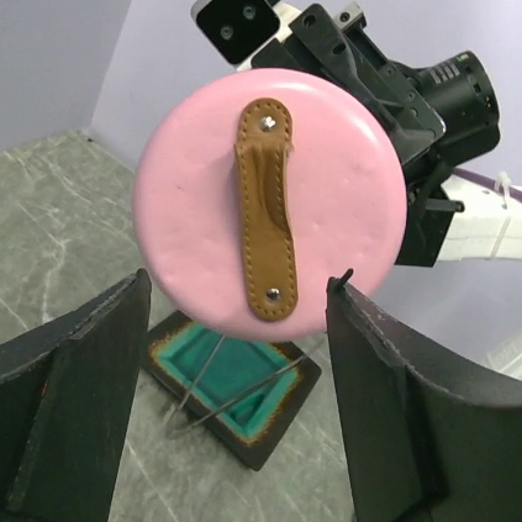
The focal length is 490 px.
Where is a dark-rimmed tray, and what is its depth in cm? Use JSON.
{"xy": [270, 442], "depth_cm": 57.3}
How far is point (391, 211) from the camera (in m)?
0.178
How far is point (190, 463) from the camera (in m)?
0.526
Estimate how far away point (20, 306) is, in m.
0.571
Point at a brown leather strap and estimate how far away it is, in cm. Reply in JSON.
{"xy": [268, 220], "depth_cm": 17.0}
